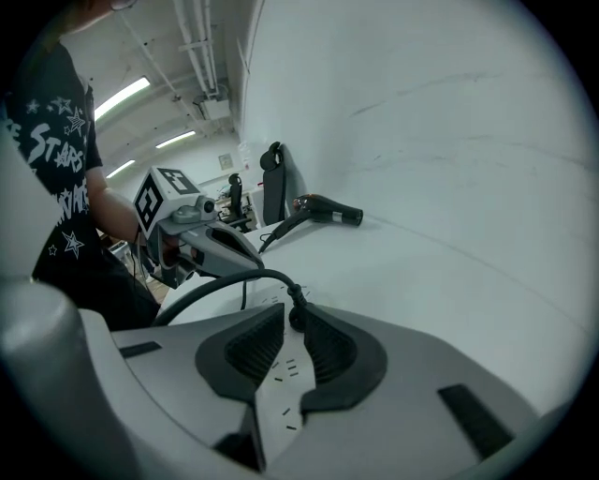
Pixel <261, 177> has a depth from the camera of 129 centimetres.
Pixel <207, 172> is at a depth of 377 centimetres.
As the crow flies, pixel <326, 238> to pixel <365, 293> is 19 centimetres.
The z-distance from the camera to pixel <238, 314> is 8 centimetres.
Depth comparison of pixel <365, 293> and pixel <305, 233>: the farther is pixel <305, 233>.
